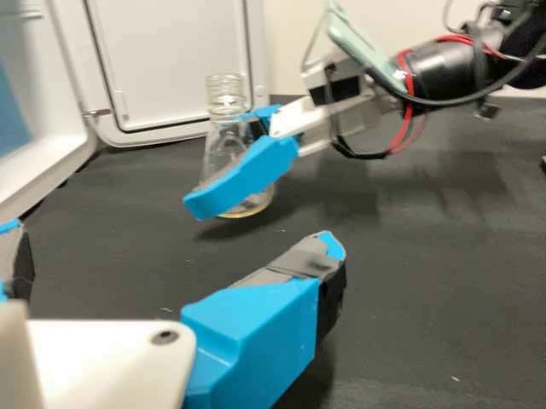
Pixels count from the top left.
[request] depth from camera for point (540, 237)
(in metres)
[reply] 0.33 m
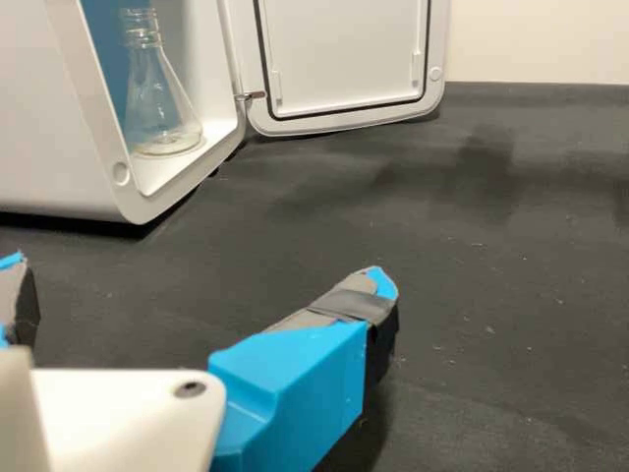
[request] depth from camera for point (626, 106)
(in metres)
[reply] 0.57 m
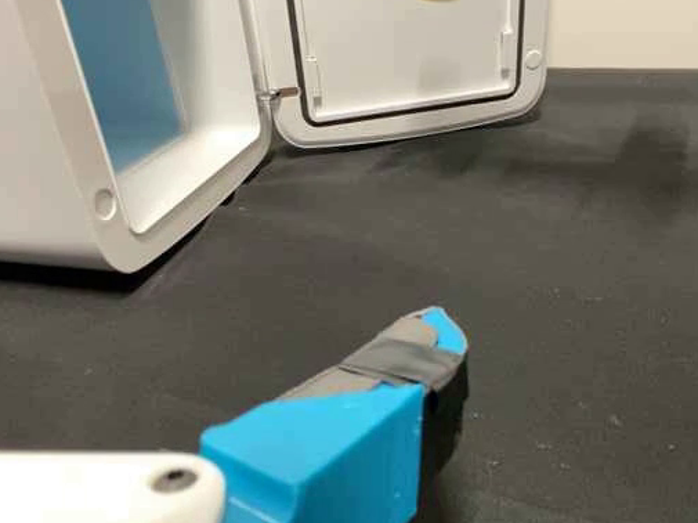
[request] depth from camera for point (268, 267)
(in metres)
[reply] 0.39 m
